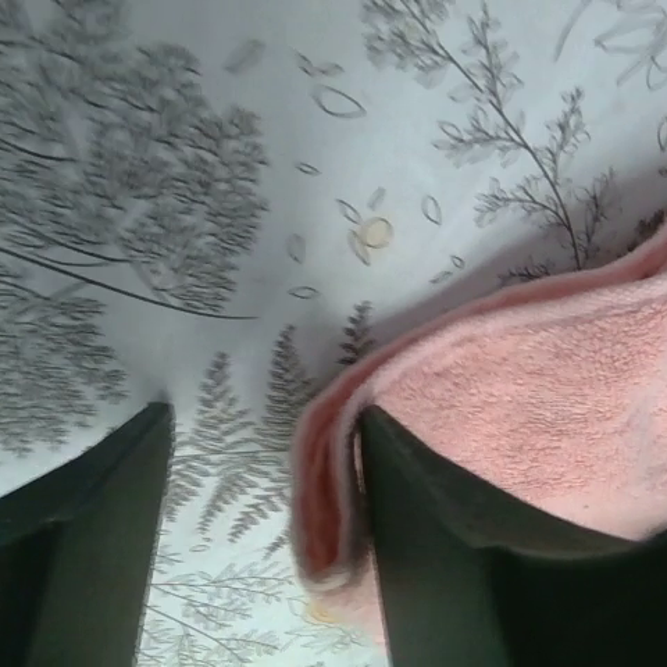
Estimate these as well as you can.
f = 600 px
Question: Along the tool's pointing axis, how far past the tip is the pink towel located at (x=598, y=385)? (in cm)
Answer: ~1.2cm

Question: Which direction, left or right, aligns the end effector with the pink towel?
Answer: right

